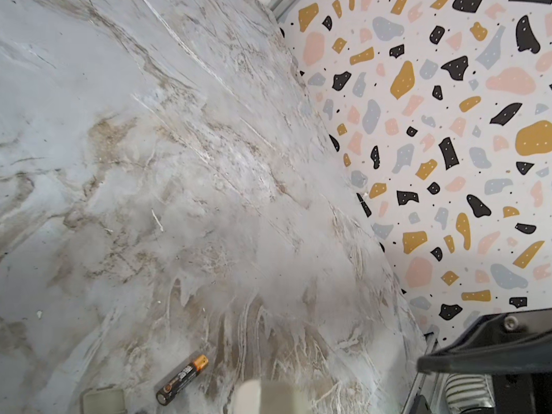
Question: Can you tell how far point x=503, y=334 is from the camera?
[A] 8 centimeters
[B] 15 centimeters
Answer: [B]

Question: Point x=253, y=318 vs point x=523, y=29: is the first one nearer the camera?
[A] Yes
[B] No
Answer: [A]

Question: What's the distance to point x=300, y=361 from the camera position?
[A] 95 centimeters
[B] 34 centimeters
[C] 20 centimeters
[D] 56 centimeters
Answer: [B]

Question: Give me the depth of point x=104, y=261.
[A] 47 centimeters
[B] 23 centimeters
Answer: [B]

Question: Which object has the greater depth, point x=333, y=258 or point x=254, y=334?
[A] point x=254, y=334
[B] point x=333, y=258
Answer: [B]

Question: Give an estimate of the distance between point x=104, y=261 and point x=300, y=361.
[A] 12 centimeters
[B] 21 centimeters
Answer: [B]

